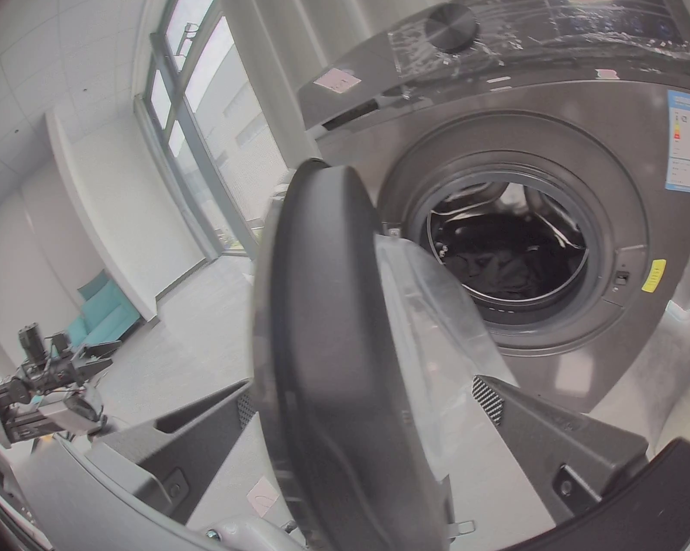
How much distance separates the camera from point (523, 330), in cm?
Point (523, 330) sits about 34.0 centimeters away.

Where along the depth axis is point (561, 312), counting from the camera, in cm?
It's roughly 26.9 centimeters from the lens.

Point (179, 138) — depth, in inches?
Around 84.4 inches.

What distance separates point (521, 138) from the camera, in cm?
Somewhere near 18.0 centimeters.

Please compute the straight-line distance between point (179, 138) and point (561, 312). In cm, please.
Estimated: 351.1 centimeters.

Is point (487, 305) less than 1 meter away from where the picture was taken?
Yes.

